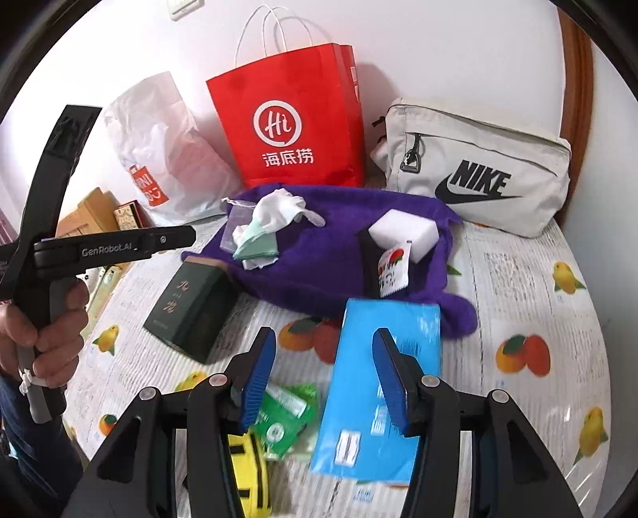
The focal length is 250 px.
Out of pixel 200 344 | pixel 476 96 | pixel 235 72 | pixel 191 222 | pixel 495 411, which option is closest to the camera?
pixel 495 411

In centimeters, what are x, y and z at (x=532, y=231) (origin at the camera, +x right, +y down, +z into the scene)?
(33.8, -6.5, 28.8)

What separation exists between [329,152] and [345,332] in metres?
0.285

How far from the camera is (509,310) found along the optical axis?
234 millimetres

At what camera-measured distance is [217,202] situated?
0.441 meters

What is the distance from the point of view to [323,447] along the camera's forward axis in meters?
0.144

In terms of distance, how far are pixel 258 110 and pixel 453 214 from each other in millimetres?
343

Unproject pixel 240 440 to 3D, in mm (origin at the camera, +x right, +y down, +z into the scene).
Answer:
(-78, 156, 178)

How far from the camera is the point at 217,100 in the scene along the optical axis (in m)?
0.316

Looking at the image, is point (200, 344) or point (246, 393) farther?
point (200, 344)

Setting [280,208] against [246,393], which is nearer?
[246,393]

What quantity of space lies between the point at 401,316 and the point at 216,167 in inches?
16.72

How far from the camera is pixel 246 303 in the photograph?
31.3 cm

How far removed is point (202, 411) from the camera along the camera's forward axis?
0.195 ft

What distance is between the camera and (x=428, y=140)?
0.304 m

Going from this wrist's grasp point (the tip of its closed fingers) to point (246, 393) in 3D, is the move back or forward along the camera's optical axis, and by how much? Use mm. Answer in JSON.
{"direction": "back", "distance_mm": 57}

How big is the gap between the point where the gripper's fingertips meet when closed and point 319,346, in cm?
13.8

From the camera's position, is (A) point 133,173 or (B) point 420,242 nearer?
(B) point 420,242

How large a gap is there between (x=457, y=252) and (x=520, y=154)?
19.1 centimetres

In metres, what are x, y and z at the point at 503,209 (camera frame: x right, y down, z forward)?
(0.270, -0.093, 0.290)

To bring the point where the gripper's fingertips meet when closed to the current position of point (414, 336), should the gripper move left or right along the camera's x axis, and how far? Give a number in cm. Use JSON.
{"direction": "right", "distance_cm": 7.1}

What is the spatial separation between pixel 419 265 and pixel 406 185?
0.145 m

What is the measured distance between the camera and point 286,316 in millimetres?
290

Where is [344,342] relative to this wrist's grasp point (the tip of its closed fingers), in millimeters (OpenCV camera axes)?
(16, 22, 69)

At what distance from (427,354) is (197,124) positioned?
63.4cm

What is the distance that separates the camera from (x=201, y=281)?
266mm

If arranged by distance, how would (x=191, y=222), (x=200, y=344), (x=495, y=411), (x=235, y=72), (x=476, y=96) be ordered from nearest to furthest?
(x=495, y=411) → (x=200, y=344) → (x=235, y=72) → (x=476, y=96) → (x=191, y=222)
